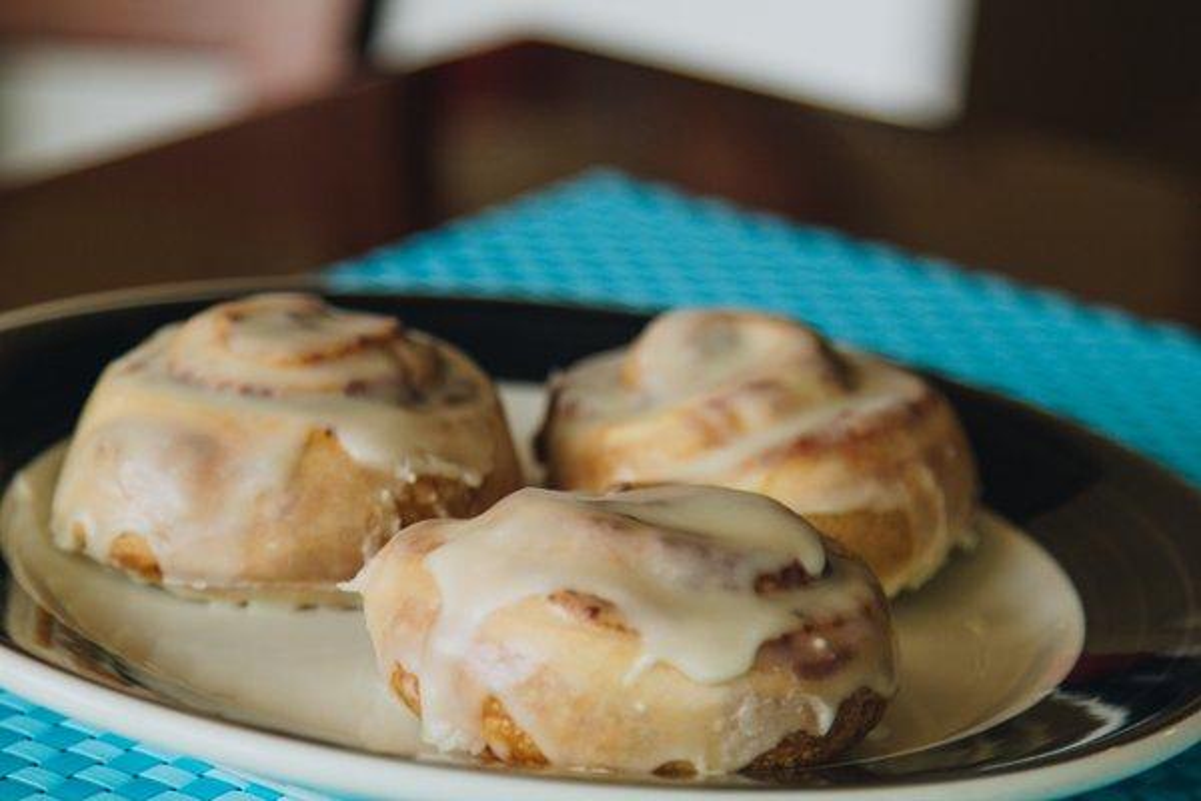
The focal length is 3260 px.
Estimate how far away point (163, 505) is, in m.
0.58
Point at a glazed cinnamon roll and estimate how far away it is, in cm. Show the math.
Location: (631, 633)
Endpoints: (367, 617), (891, 649)
Apparent size = sqrt((891 - 367)^2 + (649 - 617)^2) = 525 px
True size ≈ 8.2 cm
Distance from the camera = focal length * true size / apparent size = 3260 * 8.2 / 525 = 50.9 cm
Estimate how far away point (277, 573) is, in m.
0.58
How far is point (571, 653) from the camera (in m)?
0.50
